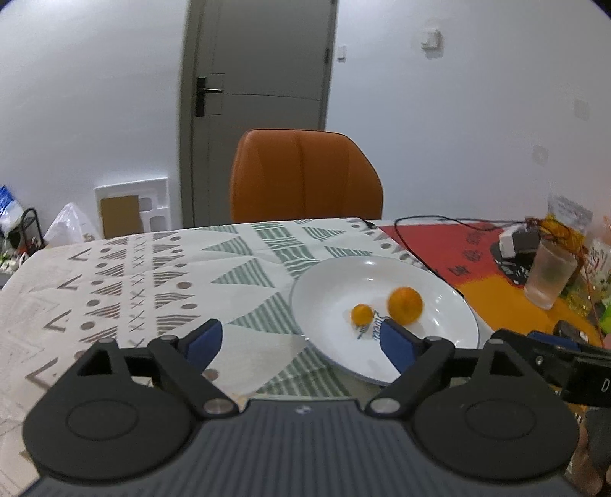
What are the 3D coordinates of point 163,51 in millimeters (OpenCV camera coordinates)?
(-750, -1102, 1098)

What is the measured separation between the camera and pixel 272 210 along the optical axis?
736 millimetres

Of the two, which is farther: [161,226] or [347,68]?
[161,226]

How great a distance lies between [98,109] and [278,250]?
149.5 centimetres

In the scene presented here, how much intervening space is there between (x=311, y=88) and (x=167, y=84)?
33.41 inches

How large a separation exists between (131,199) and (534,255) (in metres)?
1.77

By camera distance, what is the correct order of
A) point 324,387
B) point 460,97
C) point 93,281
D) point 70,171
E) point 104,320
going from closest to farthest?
point 324,387 → point 104,320 → point 93,281 → point 460,97 → point 70,171

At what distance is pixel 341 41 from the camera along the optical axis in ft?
4.35

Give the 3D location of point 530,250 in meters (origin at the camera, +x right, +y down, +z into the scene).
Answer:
(0.505, -0.012, 0.479)

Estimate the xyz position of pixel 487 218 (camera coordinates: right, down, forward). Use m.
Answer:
(0.605, -0.122, 0.786)

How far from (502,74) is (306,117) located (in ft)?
4.00

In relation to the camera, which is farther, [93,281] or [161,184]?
[161,184]

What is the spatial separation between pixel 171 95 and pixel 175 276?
138.5 cm

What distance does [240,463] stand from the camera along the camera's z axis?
0.136 ft

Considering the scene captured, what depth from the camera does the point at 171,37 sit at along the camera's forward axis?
1073 mm

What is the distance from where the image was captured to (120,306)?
0.28 metres

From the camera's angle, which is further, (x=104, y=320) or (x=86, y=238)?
(x=86, y=238)

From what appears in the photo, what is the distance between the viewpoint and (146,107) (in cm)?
122.5

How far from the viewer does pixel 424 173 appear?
40.19 inches

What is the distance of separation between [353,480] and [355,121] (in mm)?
1569

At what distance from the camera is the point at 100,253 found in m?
0.37

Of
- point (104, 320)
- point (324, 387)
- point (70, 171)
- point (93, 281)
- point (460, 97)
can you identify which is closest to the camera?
point (324, 387)

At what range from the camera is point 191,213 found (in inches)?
63.37
